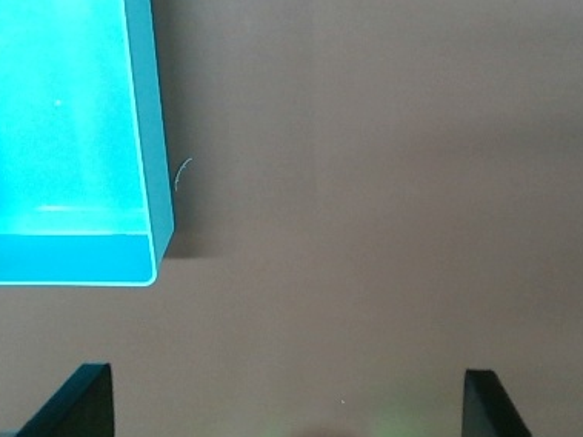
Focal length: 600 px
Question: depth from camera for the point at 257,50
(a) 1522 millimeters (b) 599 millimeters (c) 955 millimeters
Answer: (b) 599 millimeters

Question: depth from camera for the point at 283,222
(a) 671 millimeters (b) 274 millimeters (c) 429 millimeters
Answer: (a) 671 millimeters

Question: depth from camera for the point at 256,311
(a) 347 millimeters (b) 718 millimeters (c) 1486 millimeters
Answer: (b) 718 millimeters

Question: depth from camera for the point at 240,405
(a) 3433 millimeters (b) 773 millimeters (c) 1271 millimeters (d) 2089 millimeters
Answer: (b) 773 millimeters

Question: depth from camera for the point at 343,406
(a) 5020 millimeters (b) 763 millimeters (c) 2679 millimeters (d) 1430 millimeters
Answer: (b) 763 millimeters

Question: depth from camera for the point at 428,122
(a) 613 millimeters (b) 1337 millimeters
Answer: (a) 613 millimeters

